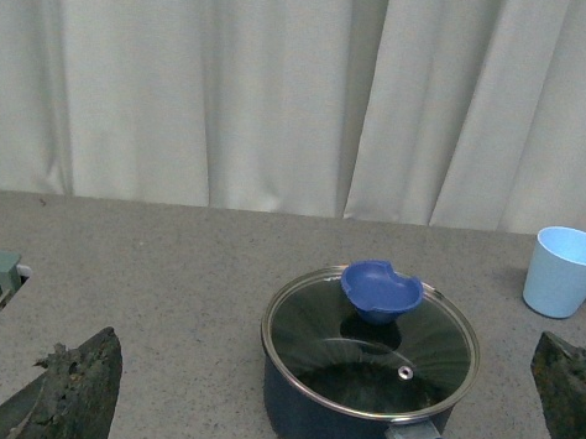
Question: How much reach is still needed along the approach axis to get level with the pot located at (352, 427)? Reply in plain English.
Answer: That'd be 15.0 centimetres.

Question: I'm aiming for the pot located at (352, 427): left or right from here? Reply in plain English.
Answer: Right for the pot located at (352, 427).

